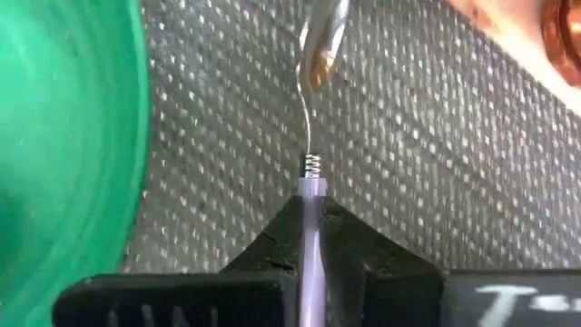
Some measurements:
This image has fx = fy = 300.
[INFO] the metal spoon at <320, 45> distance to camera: 13.8cm
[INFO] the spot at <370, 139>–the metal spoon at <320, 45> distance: 5.0cm
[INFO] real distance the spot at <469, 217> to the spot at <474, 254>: 1.7cm
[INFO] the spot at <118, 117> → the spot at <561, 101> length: 20.7cm
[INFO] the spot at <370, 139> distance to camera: 13.5cm
